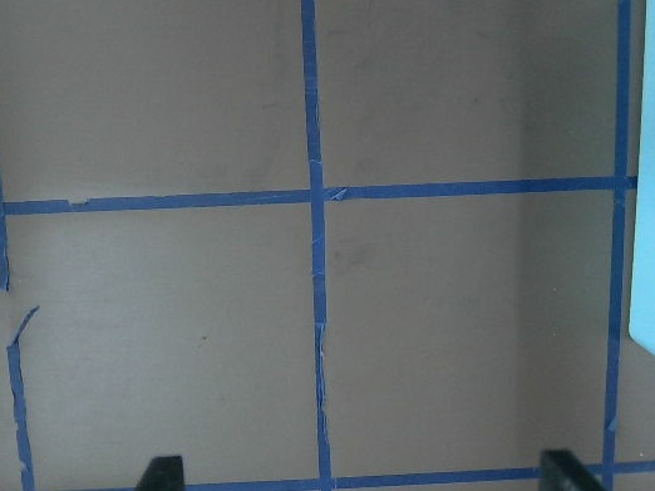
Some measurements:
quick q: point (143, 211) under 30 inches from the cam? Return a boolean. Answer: true
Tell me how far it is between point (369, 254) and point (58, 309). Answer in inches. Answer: approx. 9.9 inches
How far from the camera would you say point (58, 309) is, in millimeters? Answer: approx. 458 millimeters
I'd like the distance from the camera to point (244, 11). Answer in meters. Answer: approx. 0.433 meters
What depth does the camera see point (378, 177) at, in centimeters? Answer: approx. 45.5 centimeters
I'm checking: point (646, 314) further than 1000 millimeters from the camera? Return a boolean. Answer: false
